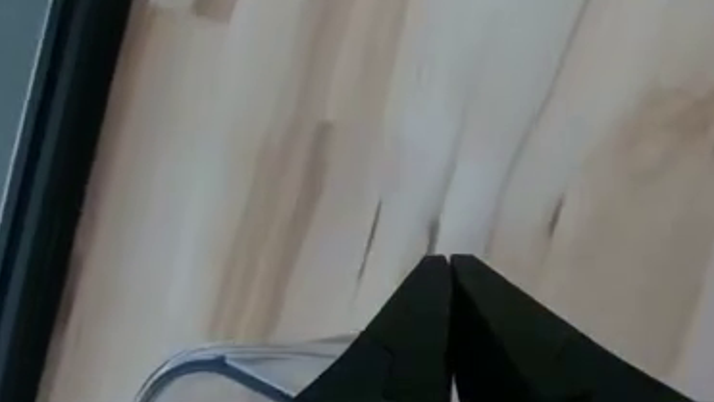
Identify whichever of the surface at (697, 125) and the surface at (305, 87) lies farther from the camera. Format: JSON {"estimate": "surface at (305, 87)"}
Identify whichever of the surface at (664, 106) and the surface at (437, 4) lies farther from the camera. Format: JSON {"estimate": "surface at (437, 4)"}
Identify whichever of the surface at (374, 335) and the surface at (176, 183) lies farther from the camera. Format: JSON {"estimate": "surface at (176, 183)"}
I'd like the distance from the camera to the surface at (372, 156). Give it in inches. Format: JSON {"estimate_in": 8.2}
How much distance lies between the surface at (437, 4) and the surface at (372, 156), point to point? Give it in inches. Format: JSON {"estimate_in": 2.1}
